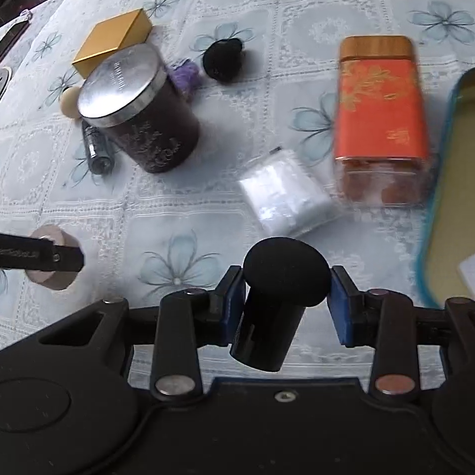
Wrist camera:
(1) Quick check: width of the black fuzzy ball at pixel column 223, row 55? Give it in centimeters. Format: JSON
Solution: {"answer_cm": 3.8}
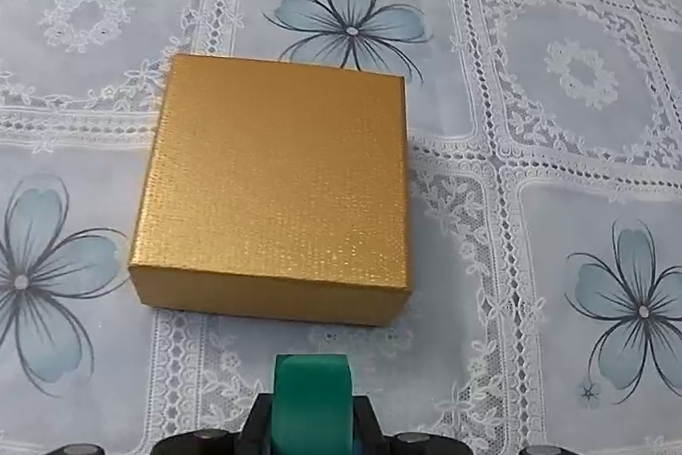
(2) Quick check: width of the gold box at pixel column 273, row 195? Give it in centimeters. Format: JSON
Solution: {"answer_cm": 8.2}
